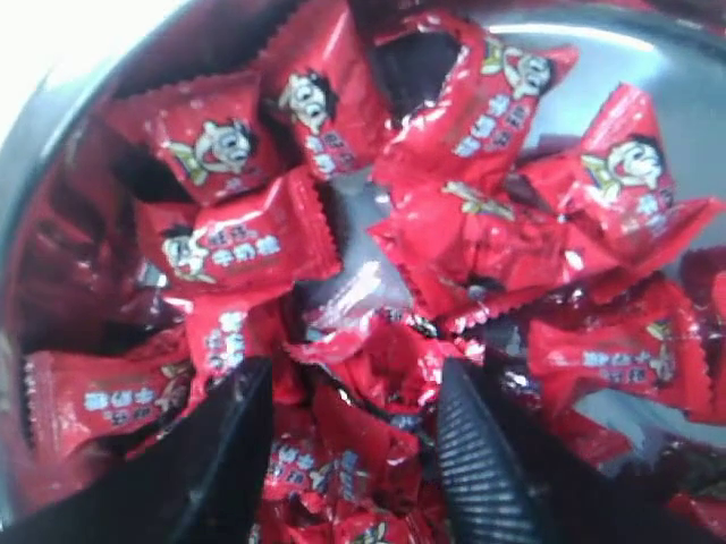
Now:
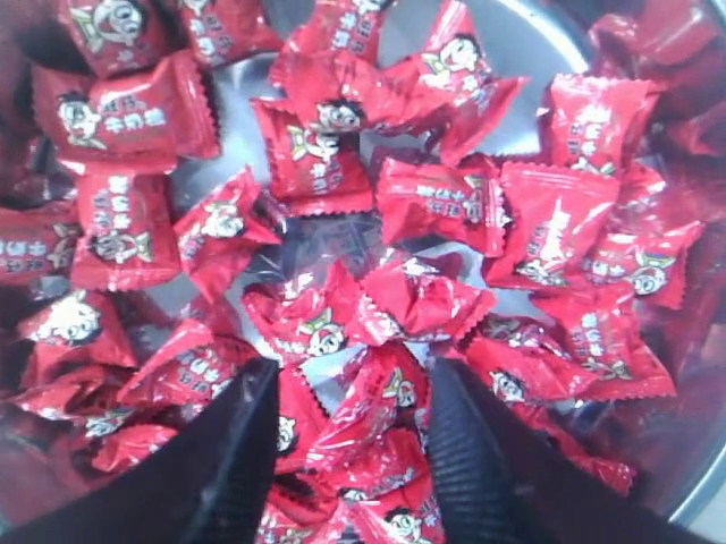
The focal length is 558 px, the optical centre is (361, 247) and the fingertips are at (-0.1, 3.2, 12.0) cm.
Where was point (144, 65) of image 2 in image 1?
[254, 186]
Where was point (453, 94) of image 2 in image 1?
[621, 217]
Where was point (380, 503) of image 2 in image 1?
out of view
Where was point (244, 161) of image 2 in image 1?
[369, 276]
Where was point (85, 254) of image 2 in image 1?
[200, 397]
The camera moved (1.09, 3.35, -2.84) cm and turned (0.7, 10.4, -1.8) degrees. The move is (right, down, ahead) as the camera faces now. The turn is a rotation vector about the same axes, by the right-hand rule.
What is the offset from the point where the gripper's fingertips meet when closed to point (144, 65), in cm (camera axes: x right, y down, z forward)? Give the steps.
In image 1: (254, 186)
Lens distortion: small
Corrected for the turn = (254, 186) rotated by (-0.7, -10.4, 1.8) degrees = (146, 185)
Disparity in y = 185 − 65 = 120 px
Pixels from centre = 185 − 247 = -62 px
Depth = (focal length × move down − pixels from centre × move ahead) ÷ disparity = (558 × 3.35 − (-62) × (-2.84)) ÷ 120 = (1869.3 − 176.08) ÷ 120 = 1693.22 ÷ 120 = 14.1 cm
Right of the camera = (x − centre x) × depth ÷ focal length = (144 − 361) × 14.1 ÷ 558 = -5.5 cm
Down from the camera = (y − centre y) × depth ÷ focal length = (65 − 247) × 14.1 ÷ 558 = -4.6 cm
From the fingertips = (right, down, depth) − fingertips = (-5.5, -4.6, 14.1) − (-0.1, 3.2, 12.0) = (-5.4, -7.8, 2.1) cm
Between the fingers? no
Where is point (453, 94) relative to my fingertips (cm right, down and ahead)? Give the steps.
In image 1: (621, 217)
Lens distortion: small
Corrected for the turn = (621, 217) rotated by (-0.7, -10.4, 1.8) degrees = (507, 232)
Disparity in y = 232 − 94 = 138 px
Pixels from centre = 232 − 247 = -15 px
Depth = (focal length × move down − pixels from centre × move ahead) ÷ disparity = (558 × 3.35 − (-15) × (-2.84)) ÷ 138 = (1869.3 − 42.6) ÷ 138 = 1826.7 ÷ 138 = 13.2 cm
Right of the camera = (x − centre x) × depth ÷ focal length = (453 − 361) × 13.2 ÷ 558 = 2.2 cm
Down from the camera = (y − centre y) × depth ÷ focal length = (94 − 247) × 13.2 ÷ 558 = -3.6 cm
From the fingertips = (right, down, depth) − fingertips = (2.2, -3.6, 13.2) − (-0.1, 3.2, 12.0) = (2.3, -6.8, 1.2) cm
Between the fingers? no
